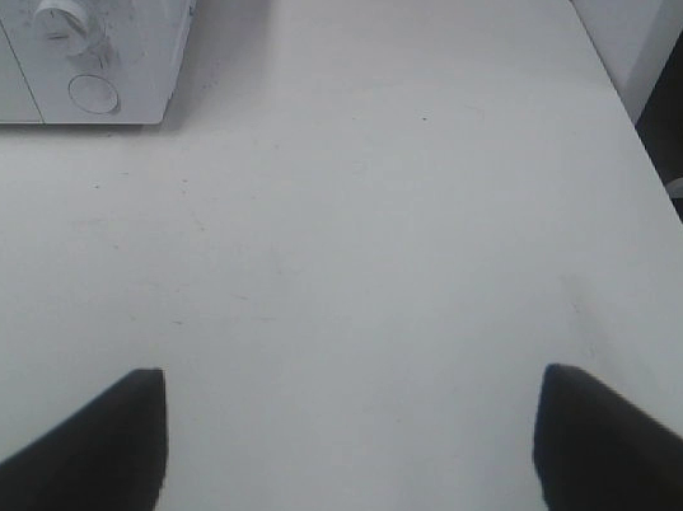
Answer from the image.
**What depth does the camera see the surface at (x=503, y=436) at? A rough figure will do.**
~36 cm.

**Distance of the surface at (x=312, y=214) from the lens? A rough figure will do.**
~47 cm.

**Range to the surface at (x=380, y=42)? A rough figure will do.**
~62 cm.

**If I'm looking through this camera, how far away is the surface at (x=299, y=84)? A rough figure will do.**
~58 cm.

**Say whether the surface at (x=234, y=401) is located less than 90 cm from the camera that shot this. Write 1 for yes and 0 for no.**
1

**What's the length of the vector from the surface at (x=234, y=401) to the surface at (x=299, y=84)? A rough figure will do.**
~32 cm.

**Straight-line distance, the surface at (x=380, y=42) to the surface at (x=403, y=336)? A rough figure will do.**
~34 cm.

